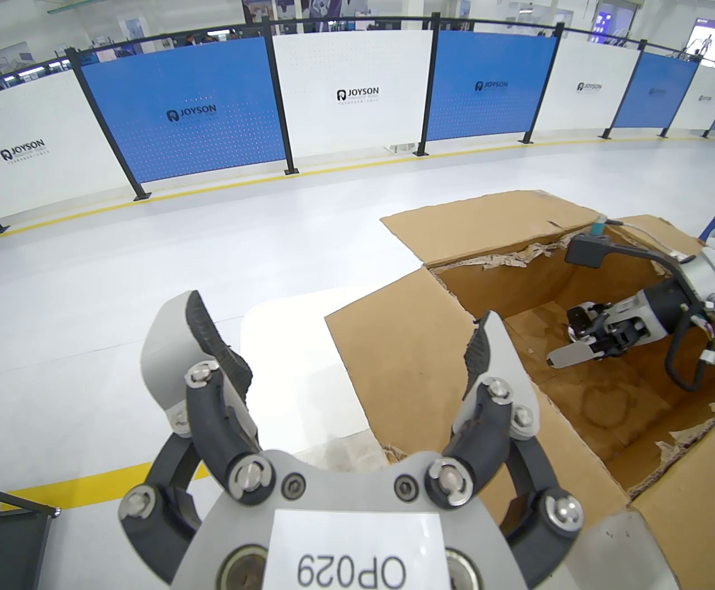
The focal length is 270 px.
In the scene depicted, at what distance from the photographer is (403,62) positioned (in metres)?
2.295

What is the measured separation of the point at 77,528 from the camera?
2.356ft

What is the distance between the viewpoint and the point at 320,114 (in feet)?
7.870

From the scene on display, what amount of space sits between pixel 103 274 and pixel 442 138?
3264 mm

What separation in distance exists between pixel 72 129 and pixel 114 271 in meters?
1.462

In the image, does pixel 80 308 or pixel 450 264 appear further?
pixel 80 308

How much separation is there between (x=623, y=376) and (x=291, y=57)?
111.25 inches

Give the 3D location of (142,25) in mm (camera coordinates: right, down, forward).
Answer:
(-1758, -2370, 2035)

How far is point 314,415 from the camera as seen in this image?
351 mm

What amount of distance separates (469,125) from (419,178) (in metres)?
1.057

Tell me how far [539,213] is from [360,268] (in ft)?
4.002

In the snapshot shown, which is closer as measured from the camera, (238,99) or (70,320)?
(70,320)

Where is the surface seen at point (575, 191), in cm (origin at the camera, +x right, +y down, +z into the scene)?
(204.1, -97.3, 226.3)

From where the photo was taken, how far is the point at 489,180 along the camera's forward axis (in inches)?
95.48

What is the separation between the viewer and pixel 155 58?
72.24 inches

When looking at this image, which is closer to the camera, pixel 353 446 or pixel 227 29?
pixel 353 446

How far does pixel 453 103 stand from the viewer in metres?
2.637

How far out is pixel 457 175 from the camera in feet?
8.277

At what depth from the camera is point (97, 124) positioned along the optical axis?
1991mm

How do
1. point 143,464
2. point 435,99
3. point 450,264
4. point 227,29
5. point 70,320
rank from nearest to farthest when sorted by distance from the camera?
point 450,264 < point 143,464 < point 70,320 < point 227,29 < point 435,99

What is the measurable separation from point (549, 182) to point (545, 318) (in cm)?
276.4

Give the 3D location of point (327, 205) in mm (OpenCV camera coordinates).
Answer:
(-149, -763, 2138)

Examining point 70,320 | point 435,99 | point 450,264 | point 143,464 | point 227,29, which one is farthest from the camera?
point 435,99
